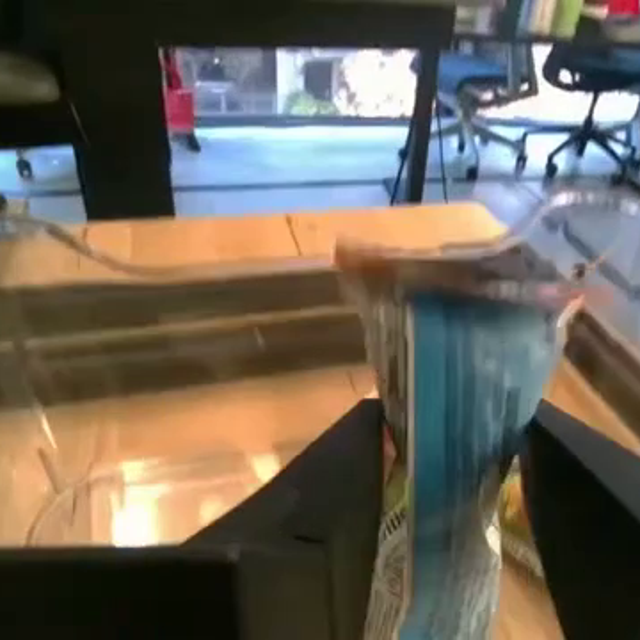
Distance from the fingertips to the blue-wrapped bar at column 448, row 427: 0.8in.
